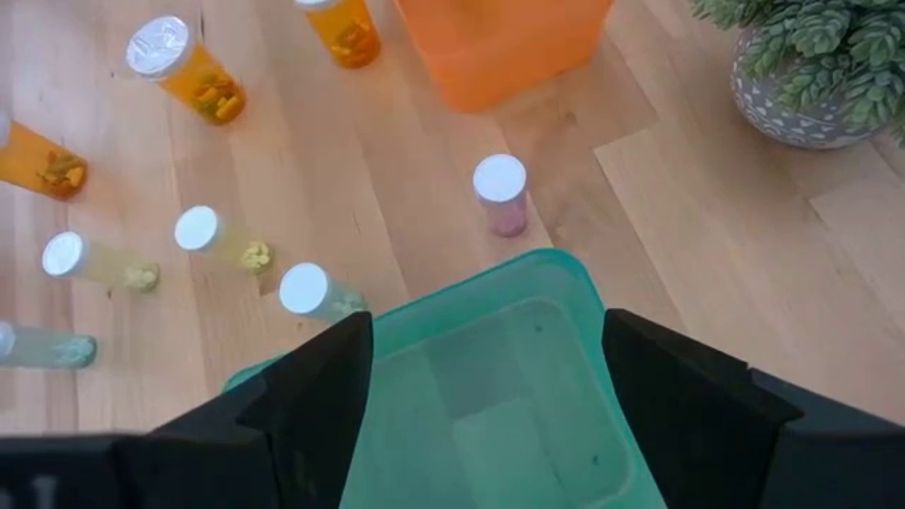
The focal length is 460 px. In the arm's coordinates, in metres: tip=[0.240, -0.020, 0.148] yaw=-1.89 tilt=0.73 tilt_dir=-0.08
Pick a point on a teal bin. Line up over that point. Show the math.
Teal bin: pixel (495, 426)
Spot straight below the gripper: (529, 381)
Gap right in the image ≈ -0.021 m
Gap up in the image ≈ -0.024 m
Image right, in the arm's axes = (cos(yaw), sin(yaw)) = (cos(-1.89), sin(-1.89)) = (-0.314, -0.949)
Image up, in the arm's axes = (-sin(yaw), cos(yaw)) = (0.949, -0.314)
Move = gap right × image right + gap up × image up = -0.021 × (-0.314, -0.949) + (-0.024) × (0.949, -0.314) = (-0.016, 0.027) m
Goal = tip + move = (0.240, -0.020) + (-0.016, 0.027) = (0.224, 0.007) m
Distance to move = √((-0.016)² + 0.027²) = 0.031 m
Lined up to begin with (within 0.02 m)? 0.031 ≥ 0.02, so no
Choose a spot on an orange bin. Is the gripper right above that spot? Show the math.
Orange bin: pixel (495, 44)
Spot straight below the gripper: (529, 381)
Gap right in the image ≈ -0.007 m
Gap up in the image ≈ 0.176 m
Image right, in the arm's axes = (cos(yaw), sin(yaw)) = (cos(-1.89), sin(-1.89)) = (-0.314, -0.949)
Image up, in the arm's axes = (-sin(yaw), cos(yaw)) = (0.949, -0.314)
Move = gap right × image right + gap up × image up = -0.007 × (-0.314, -0.949) + 0.176 × (0.949, -0.314) = (0.169, -0.049) m
Goal = tip + move = (0.240, -0.020) + (0.169, -0.049) = (0.409, -0.069) m
Distance to move = √(0.169² + (-0.049)²) = 0.176 m
Lined up (within 0.02 m)? 0.176 ≥ 0.02, so no
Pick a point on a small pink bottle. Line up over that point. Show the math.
Small pink bottle: pixel (501, 176)
Spot straight below the gripper: (529, 381)
Gap right in the image ≈ -0.006 m
Gap up in the image ≈ 0.095 m
Image right, in the arm's axes = (cos(yaw), sin(yaw)) = (cos(-1.89), sin(-1.89)) = (-0.314, -0.949)
Image up, in the arm's axes = (-sin(yaw), cos(yaw)) = (0.949, -0.314)
Move = gap right × image right + gap up × image up = -0.006 × (-0.314, -0.949) + 0.095 × (0.949, -0.314) = (0.092, -0.024) m
Goal = tip + move = (0.240, -0.020) + (0.092, -0.024) = (0.332, -0.044) m
Distance to move = √(0.092² + (-0.024)²) = 0.095 m
Lined up to begin with (within 0.02 m)? 0.095 ≥ 0.02, so no
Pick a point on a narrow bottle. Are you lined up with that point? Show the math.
Narrow bottle: pixel (33, 347)
Spot straight below the gripper: (529, 381)
Gap right in the image ≈ -0.292 m
Gap up in the image ≈ 0.018 m
Image right, in the arm's axes = (cos(yaw), sin(yaw)) = (cos(-1.89), sin(-1.89)) = (-0.314, -0.949)
Image up, in the arm's axes = (-sin(yaw), cos(yaw)) = (0.949, -0.314)
Move = gap right × image right + gap up × image up = -0.292 × (-0.314, -0.949) + 0.018 × (0.949, -0.314) = (0.109, 0.271) m
Goal = tip + move = (0.240, -0.020) + (0.109, 0.271) = (0.349, 0.251) m
Distance to move = √(0.109² + 0.271²) = 0.292 m
Lined up (within 0.02 m)? 0.292 ≥ 0.02, so no
